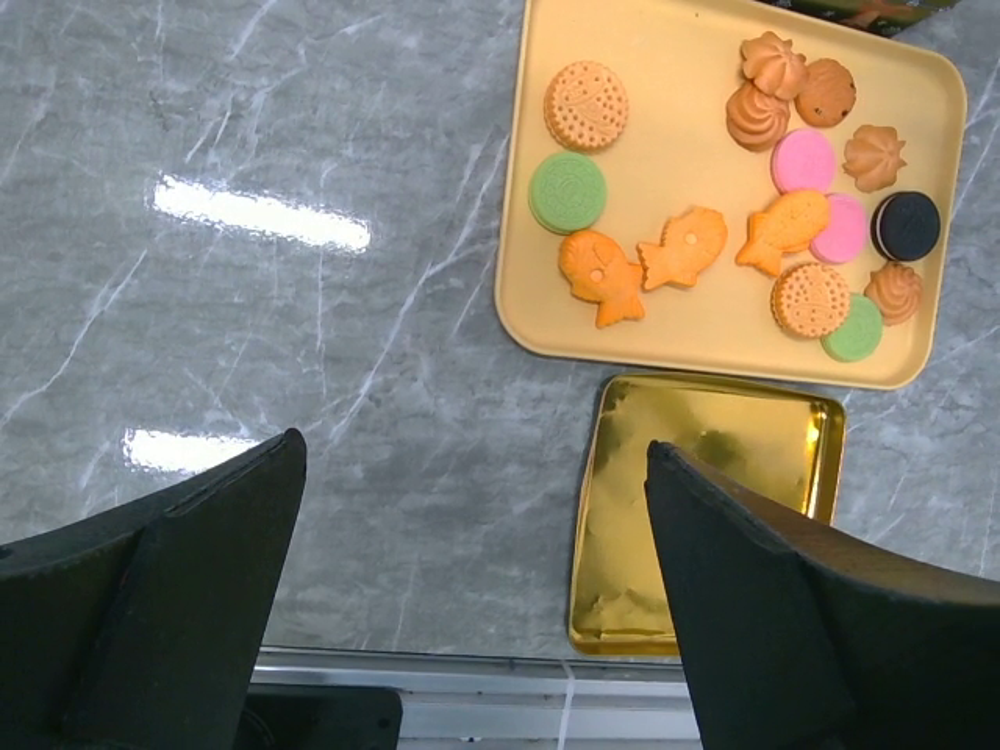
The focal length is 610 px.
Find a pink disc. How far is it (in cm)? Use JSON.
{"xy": [803, 163], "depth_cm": 38.0}
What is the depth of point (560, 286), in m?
0.35
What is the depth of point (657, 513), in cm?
13.9
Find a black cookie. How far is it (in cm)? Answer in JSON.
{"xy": [908, 217], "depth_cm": 39.6}
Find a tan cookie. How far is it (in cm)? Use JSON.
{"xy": [585, 97], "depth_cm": 33.8}
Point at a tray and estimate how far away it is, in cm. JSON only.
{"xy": [675, 160], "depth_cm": 36.5}
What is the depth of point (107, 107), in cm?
29.4
